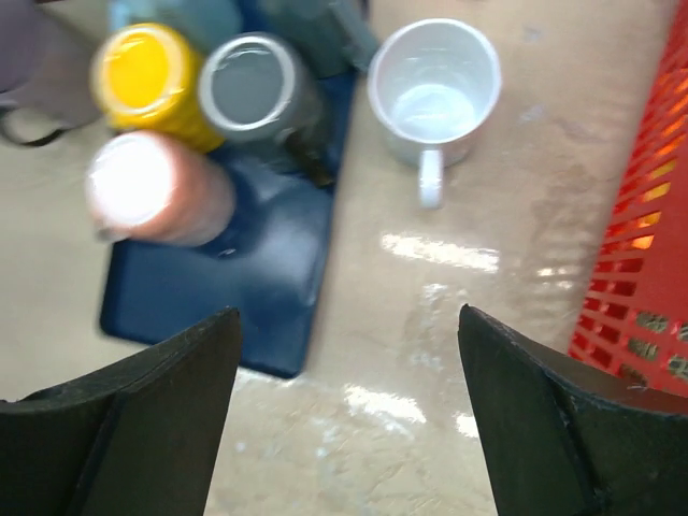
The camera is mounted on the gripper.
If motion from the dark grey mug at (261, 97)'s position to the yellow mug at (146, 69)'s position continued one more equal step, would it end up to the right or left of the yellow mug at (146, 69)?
left
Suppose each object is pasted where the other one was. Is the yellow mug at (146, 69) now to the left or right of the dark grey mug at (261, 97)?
right
